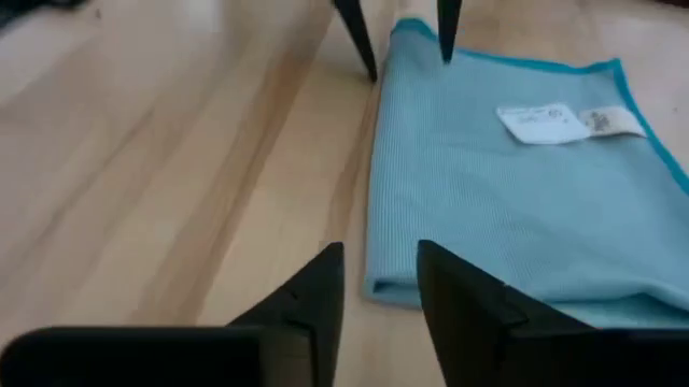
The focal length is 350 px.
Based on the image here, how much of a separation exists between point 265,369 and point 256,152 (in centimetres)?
15.6

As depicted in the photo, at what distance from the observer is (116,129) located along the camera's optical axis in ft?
0.58

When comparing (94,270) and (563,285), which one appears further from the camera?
(563,285)

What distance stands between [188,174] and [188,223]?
28 millimetres

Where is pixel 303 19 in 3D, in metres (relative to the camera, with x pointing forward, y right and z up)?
(0.270, -0.034, 0.137)

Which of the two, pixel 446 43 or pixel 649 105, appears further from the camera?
pixel 649 105

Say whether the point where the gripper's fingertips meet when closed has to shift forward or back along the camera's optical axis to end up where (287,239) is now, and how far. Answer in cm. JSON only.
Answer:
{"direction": "forward", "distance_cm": 4.5}

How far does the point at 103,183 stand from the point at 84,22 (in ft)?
0.48

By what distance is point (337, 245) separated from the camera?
10.1cm

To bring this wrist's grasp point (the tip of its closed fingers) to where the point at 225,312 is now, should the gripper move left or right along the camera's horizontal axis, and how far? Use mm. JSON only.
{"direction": "left", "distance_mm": 56}

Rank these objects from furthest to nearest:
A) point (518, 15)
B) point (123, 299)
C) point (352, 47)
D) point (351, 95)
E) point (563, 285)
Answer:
point (518, 15)
point (352, 47)
point (351, 95)
point (563, 285)
point (123, 299)

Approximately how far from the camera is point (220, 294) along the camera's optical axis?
136 millimetres

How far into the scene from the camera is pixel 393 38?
0.27 metres

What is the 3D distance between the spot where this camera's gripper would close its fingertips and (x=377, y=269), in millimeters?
43

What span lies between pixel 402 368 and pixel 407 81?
180 millimetres

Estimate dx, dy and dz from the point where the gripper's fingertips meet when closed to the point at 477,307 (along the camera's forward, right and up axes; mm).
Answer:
(-43, 15, -3)

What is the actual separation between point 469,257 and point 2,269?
18.8 cm

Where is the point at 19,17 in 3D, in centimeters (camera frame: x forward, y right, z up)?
(22.4, -21.0, 11.5)

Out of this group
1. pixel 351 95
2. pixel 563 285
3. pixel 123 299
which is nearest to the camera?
pixel 123 299

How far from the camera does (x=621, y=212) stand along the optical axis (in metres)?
0.19

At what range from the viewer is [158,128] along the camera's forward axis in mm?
183

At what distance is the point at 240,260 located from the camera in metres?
0.14

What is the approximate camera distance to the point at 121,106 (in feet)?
0.62

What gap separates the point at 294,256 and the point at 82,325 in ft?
0.26

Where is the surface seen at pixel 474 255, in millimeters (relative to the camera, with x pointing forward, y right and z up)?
(161, 59, -28)

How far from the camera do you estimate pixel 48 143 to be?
0.550ft

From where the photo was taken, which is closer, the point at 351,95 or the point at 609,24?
the point at 351,95
